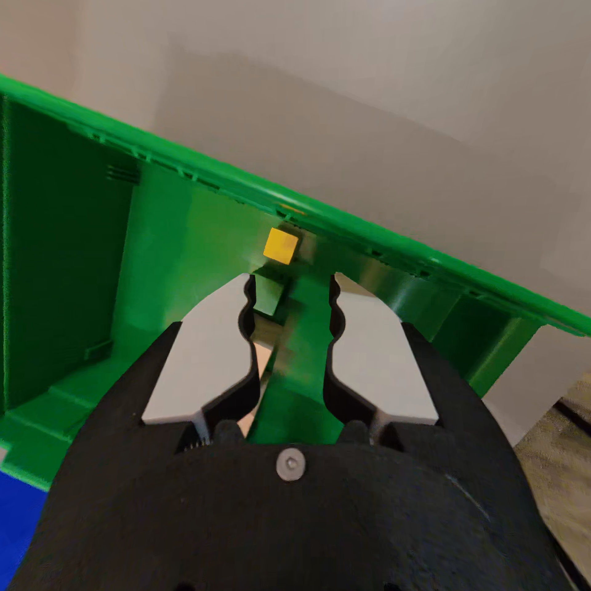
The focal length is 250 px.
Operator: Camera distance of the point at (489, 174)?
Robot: 6.3 in, roughly.
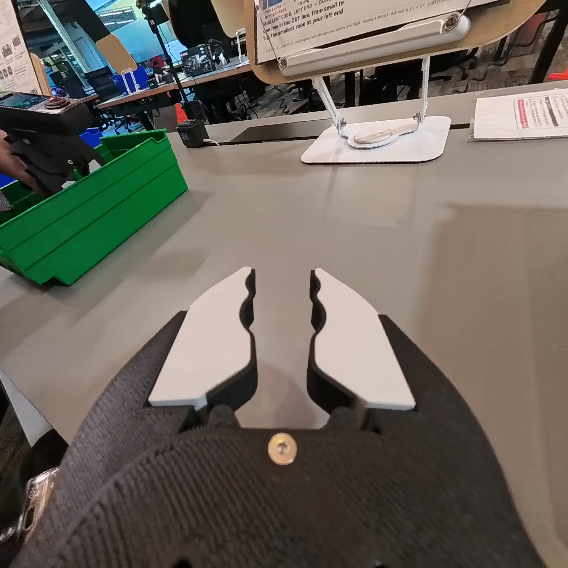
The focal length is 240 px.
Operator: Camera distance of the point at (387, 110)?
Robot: 19.8 in, roughly.
